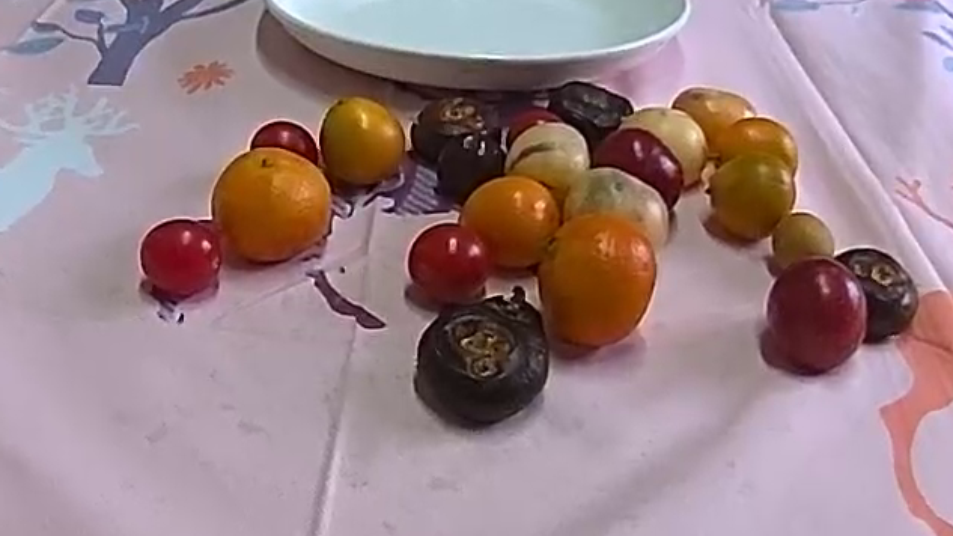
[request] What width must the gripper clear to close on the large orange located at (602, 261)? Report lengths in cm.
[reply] 3.9 centimeters
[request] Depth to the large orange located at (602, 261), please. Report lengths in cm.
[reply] 30.2 centimeters
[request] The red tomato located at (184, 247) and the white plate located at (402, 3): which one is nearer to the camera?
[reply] The red tomato
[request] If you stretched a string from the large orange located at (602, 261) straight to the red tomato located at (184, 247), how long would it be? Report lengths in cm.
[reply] 15.3 centimeters
